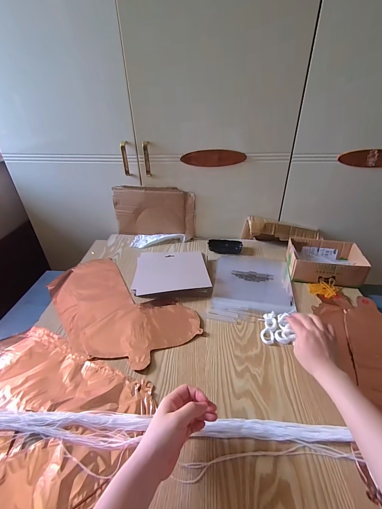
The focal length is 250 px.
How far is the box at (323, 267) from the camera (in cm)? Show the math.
Edges: (286, 258), (370, 267)
Physical span ≈ 23.8 cm
Span in the image = √((370 - 286)² + (267 - 258)²) = 84 px
Distance from the camera = focal length · physical span / span in the image = 250 · 23.8 / 84 = 70.8 cm
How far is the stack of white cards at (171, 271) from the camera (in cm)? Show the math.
Edges: (130, 289), (210, 280)
Physical span ≈ 22.2 cm
Span in the image = √((210 - 130)² + (289 - 280)²) = 81 px
Distance from the camera = focal length · physical span / span in the image = 250 · 22.2 / 81 = 68.5 cm
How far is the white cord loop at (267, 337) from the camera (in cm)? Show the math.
Edges: (267, 328), (267, 345)
Physical span ≈ 3.6 cm
Span in the image = 345 - 328 = 17 px
Distance from the camera = focal length · physical span / span in the image = 250 · 3.6 / 17 = 52.9 cm
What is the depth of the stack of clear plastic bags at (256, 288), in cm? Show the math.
Edges: (208, 307), (295, 306)
Physical span ≈ 24.3 cm
Span in the image = √((295 - 208)² + (307 - 306)²) = 87 px
Distance from the camera = focal length · physical span / span in the image = 250 · 24.3 / 87 = 69.8 cm
